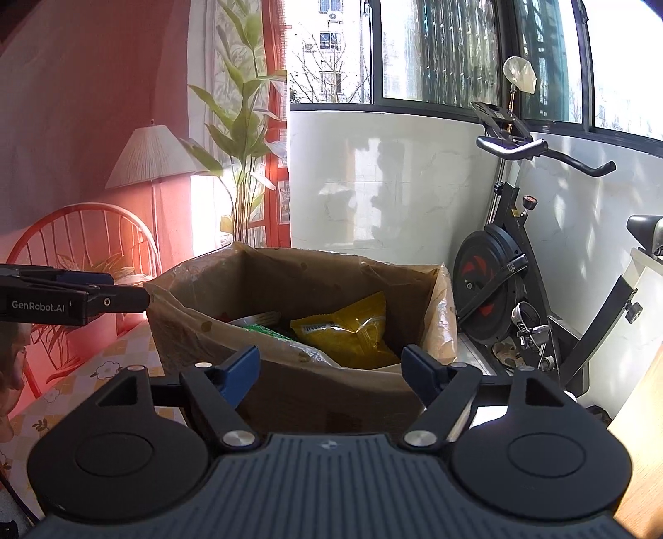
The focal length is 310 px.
Input: Is point (x=417, y=192) nearer the camera than the box at (x=290, y=394) is? Yes or no?
Output: No.
Input: How far is the box at (x=290, y=394) away from point (x=136, y=336)? Round it.
Output: 52 cm.
Input: Depth of point (x=446, y=348) from the viewer? Round it.
Output: 20 cm.
Input: Need the closer of point (x=258, y=196) and point (x=69, y=355) to the camera.
Output: Point (x=69, y=355).
